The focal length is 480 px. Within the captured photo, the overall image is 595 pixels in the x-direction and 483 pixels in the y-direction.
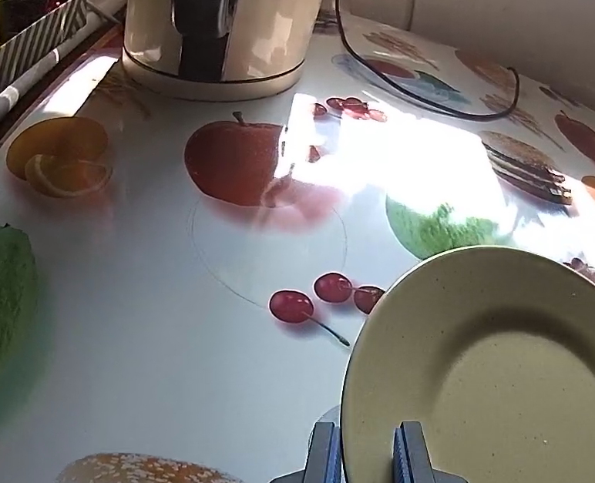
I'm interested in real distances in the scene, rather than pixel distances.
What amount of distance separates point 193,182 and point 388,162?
0.129 m

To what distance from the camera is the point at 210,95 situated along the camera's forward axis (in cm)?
30.9

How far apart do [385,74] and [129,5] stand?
224mm

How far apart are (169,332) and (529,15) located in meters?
0.543

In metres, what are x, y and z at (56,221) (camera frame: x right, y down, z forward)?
(-0.124, -0.014, 0.222)

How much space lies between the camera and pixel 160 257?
8.71 inches

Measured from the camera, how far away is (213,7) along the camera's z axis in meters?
0.214

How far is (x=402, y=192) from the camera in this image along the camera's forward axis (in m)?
0.291

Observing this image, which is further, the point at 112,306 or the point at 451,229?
the point at 451,229

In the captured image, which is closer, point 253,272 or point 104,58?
point 253,272

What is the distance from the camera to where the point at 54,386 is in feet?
0.557

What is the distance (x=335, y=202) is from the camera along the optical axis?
27.0 cm

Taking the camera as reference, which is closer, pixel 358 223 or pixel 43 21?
pixel 358 223

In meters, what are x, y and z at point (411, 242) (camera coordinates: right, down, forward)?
(0.064, 0.000, 0.263)

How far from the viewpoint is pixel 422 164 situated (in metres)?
0.317

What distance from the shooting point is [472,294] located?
0.477 feet

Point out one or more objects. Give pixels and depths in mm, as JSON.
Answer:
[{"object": "fruit-printed table", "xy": [149, 354], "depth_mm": 188}]

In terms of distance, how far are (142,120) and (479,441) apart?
262 millimetres
